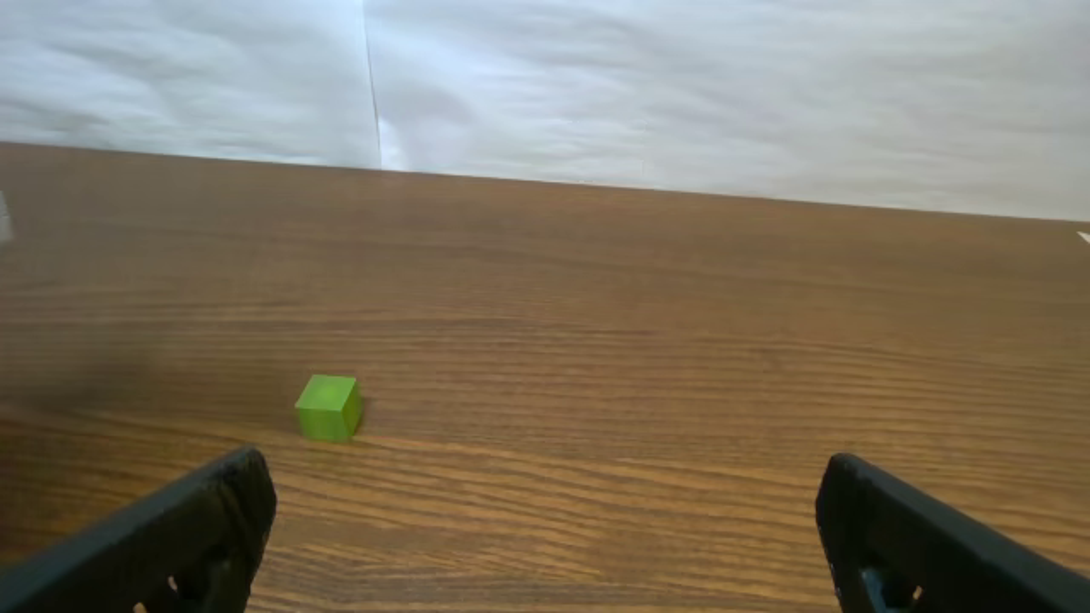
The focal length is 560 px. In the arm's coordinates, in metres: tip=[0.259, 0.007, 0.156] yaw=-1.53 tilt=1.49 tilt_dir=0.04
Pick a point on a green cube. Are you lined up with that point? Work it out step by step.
Green cube: at (327, 406)
Spot straight below the gripper: below the picture
Gap right in the picture ~ -0.118 m
Gap up in the picture ~ 0.163 m
Picture right, in the arm's axes = (cos(yaw), sin(yaw)) = (cos(-1.53), sin(-1.53)) = (0.041, -0.999)
Picture up, in the arm's axes = (-sin(yaw), cos(yaw)) = (0.999, 0.041)
Move = gap right * picture right + gap up * picture up = -0.118 * (0.041, -0.999) + 0.163 * (0.999, 0.041) = (0.158, 0.125) m
New position = tip + move = (0.259, 0.007) + (0.158, 0.125) = (0.417, 0.132) m
Length of the move = sqrt(0.158**2 + 0.125**2) = 0.201 m
Lined up (within 0.02 m)? 0.201 >= 0.02, so no
